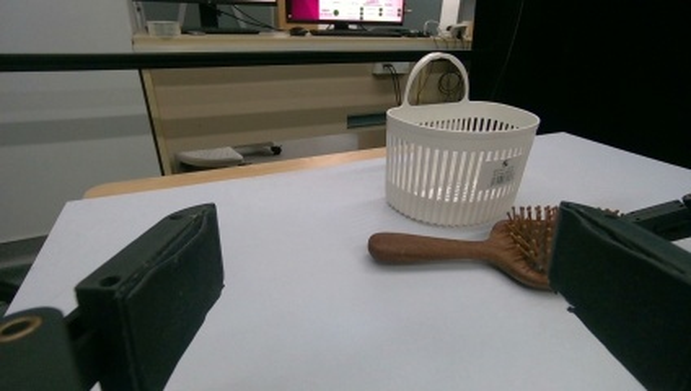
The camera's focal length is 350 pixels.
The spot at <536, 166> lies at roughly 51.4 centimetres from the camera.
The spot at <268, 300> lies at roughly 25.4 centimetres from the camera.
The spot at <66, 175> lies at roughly 119.6 centimetres from the camera.
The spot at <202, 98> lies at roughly 133.4 centimetres from the camera.
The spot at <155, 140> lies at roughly 130.6 centimetres from the camera.
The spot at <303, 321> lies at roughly 23.7 centimetres from the camera.
